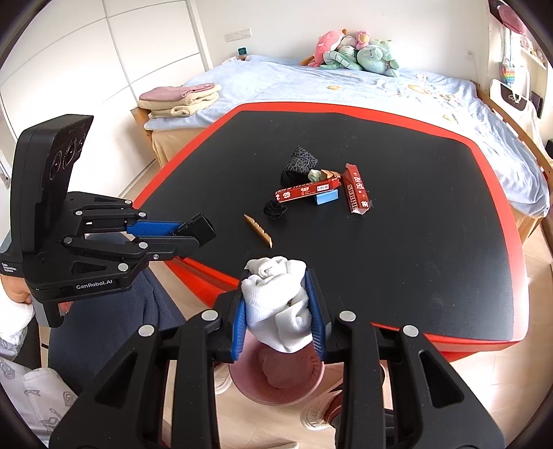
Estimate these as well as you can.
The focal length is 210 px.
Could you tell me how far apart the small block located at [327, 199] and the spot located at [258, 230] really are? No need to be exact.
Around 0.10 m, point to point.

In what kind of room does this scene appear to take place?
The scene appears to take place in a bedroom.

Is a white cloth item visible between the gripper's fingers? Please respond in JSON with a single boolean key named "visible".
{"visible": true}

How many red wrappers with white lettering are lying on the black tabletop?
Two wrappers.

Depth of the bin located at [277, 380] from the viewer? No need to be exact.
I'd estimate 0.49 m.

